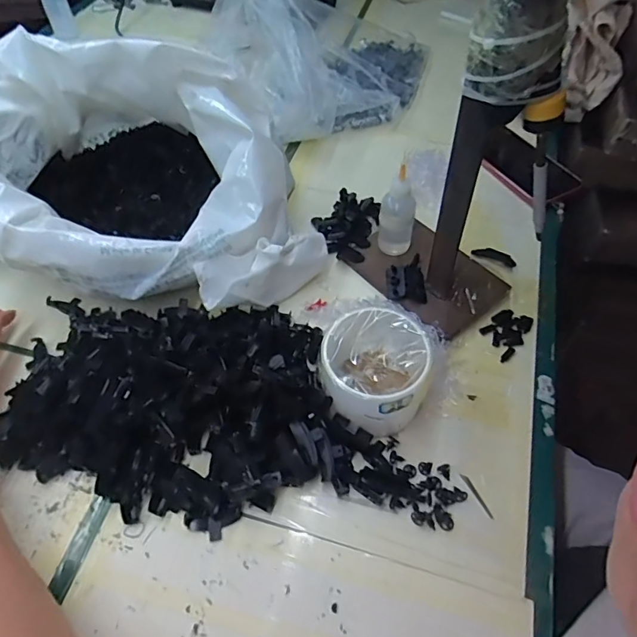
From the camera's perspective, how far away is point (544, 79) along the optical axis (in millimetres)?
299

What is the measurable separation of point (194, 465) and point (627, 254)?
59.4 centimetres

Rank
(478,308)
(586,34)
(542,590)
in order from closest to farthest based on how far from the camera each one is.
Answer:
(542,590) < (478,308) < (586,34)

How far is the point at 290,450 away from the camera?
1.230ft

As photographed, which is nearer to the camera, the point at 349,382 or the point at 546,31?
the point at 546,31

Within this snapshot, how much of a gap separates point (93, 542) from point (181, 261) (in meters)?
0.24

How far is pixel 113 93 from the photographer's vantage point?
1.554 ft

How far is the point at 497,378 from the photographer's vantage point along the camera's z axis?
436 mm

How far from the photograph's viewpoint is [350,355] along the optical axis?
375 mm

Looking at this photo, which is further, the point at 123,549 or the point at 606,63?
the point at 606,63

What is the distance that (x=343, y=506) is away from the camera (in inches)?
14.74

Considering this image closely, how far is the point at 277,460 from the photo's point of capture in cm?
37.3

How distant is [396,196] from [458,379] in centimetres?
18.5

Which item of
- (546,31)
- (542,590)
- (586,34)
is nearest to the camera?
(546,31)

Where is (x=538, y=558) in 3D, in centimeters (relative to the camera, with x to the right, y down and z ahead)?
(16.2, 17.7, 35.0)

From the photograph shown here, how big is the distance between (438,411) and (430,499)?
77 millimetres

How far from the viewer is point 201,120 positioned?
468 millimetres

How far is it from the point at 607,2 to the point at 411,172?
1.075 feet

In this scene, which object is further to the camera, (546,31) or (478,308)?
(478,308)

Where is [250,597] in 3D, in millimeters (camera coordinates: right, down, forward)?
(-48, 200, 340)

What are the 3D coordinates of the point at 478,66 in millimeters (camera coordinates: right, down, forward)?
(101, -159, 300)

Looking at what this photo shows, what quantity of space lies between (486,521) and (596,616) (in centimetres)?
8.8

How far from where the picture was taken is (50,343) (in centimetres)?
47.0
